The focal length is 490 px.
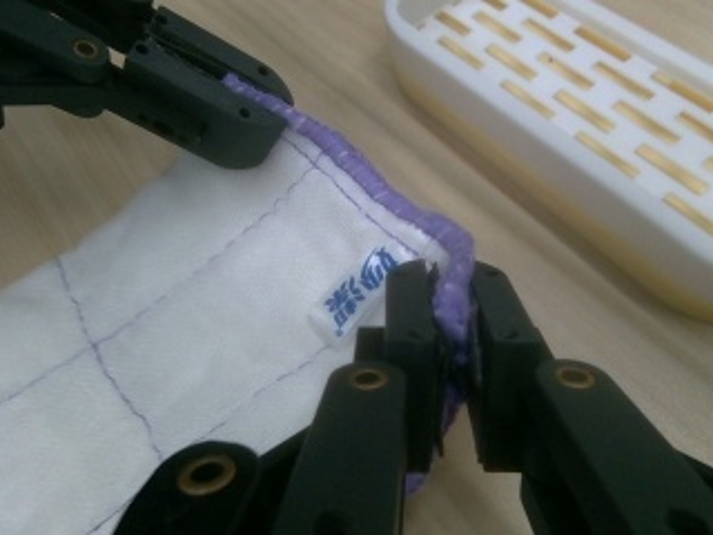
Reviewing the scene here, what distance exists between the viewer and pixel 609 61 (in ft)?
0.50

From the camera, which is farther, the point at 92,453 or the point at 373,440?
the point at 92,453

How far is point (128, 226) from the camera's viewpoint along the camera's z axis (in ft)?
0.56

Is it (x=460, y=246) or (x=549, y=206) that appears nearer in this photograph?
(x=460, y=246)

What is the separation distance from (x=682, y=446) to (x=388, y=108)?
138mm

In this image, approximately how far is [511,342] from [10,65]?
12.1cm

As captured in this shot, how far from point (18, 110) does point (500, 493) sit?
236 mm

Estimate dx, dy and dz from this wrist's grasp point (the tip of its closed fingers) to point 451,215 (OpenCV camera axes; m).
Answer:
(0.012, -0.023, 0.039)

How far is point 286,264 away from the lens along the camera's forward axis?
4.90 inches

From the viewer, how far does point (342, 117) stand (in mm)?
178

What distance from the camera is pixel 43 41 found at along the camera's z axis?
0.11 m

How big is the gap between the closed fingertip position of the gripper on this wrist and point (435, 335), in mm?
36

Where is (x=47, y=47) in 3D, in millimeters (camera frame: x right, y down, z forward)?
(-66, -47, 110)

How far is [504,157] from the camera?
0.480ft

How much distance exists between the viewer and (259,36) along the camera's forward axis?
0.682 feet

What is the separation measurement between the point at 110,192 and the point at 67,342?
0.210 feet

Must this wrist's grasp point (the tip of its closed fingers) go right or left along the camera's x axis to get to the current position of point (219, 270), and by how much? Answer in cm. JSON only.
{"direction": "left", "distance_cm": 5.5}

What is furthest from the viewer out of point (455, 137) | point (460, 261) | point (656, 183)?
point (455, 137)

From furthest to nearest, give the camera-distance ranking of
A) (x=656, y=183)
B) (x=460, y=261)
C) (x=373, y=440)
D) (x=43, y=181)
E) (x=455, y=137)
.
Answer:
(x=43, y=181), (x=455, y=137), (x=656, y=183), (x=460, y=261), (x=373, y=440)

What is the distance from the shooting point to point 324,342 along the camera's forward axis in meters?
0.11

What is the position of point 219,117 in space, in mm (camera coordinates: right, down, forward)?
(-35, -39, 127)

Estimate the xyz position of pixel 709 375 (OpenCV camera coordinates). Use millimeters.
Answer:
(89, 27, 115)

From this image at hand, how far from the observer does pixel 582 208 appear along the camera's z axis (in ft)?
0.42

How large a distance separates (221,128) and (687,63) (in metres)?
0.14

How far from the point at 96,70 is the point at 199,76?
0.074ft

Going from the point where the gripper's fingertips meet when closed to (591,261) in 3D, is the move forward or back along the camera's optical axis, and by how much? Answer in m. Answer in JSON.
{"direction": "forward", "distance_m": 0.023}

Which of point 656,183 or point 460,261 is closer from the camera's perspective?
point 460,261
